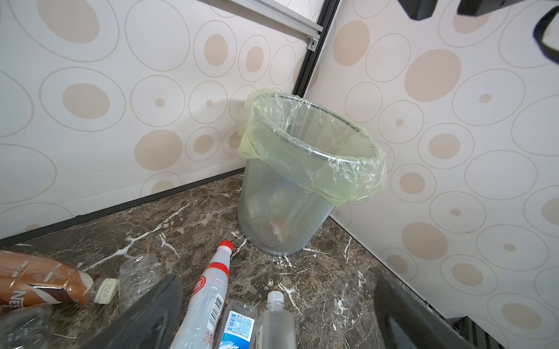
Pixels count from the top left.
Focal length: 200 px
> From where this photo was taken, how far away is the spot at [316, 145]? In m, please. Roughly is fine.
0.53
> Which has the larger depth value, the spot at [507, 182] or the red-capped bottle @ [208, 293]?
spot at [507, 182]
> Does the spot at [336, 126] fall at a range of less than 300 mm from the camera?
nope
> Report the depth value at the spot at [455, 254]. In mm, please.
504
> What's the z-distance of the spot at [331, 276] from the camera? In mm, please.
470
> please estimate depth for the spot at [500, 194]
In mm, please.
428
